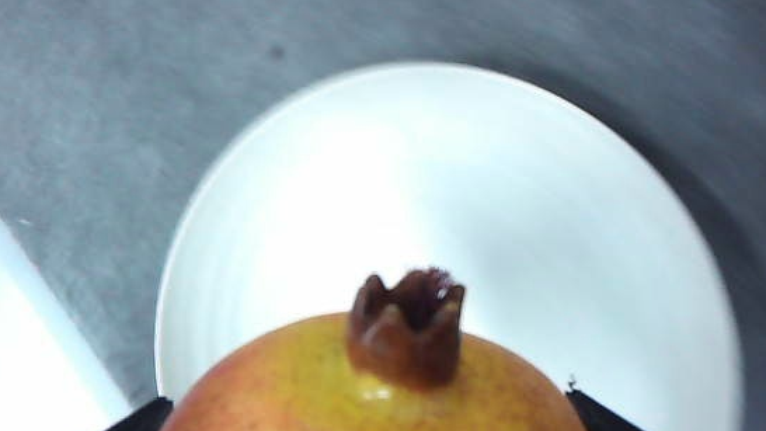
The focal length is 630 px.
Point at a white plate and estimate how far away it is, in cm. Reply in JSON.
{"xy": [390, 169], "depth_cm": 24.2}
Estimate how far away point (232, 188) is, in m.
0.250
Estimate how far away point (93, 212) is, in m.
0.286
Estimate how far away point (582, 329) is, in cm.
22.3
